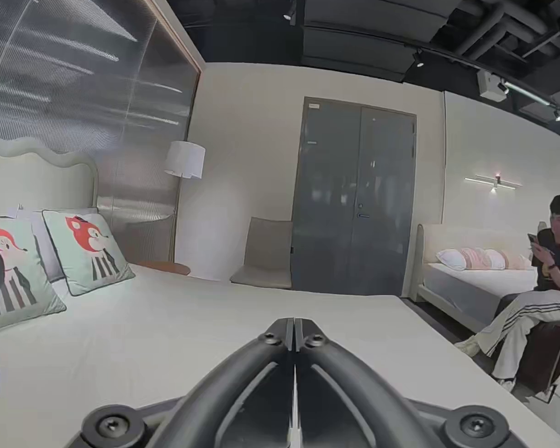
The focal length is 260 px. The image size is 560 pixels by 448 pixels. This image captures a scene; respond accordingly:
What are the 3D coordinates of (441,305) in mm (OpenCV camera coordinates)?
(1574, 838, 2167)

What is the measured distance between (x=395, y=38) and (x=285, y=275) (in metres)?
2.49

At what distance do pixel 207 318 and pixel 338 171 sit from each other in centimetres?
240.7

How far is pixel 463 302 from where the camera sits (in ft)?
5.94

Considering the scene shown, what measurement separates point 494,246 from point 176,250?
3.95 metres

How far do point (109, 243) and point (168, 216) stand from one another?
1687mm

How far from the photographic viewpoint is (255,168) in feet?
9.62

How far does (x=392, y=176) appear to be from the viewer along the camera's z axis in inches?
113.27

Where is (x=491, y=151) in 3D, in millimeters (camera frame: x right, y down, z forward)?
(2964, -984, 2732)

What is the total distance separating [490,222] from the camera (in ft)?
9.11

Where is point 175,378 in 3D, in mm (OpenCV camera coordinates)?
(-260, 380, 537)

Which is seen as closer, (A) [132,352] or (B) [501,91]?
(A) [132,352]

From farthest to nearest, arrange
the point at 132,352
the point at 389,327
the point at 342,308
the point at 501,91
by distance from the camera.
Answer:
the point at 501,91, the point at 342,308, the point at 389,327, the point at 132,352

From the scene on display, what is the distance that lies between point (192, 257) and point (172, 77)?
2031 millimetres

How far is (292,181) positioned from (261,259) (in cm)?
114.6

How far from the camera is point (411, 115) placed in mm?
2822

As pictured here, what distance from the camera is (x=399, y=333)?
88.8 centimetres

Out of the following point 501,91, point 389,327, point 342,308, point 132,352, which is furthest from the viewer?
point 501,91

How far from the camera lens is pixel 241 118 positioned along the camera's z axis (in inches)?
114.92

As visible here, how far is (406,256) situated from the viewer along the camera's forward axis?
2.92 metres

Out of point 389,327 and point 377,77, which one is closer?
point 389,327

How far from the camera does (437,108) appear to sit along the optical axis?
279.3cm
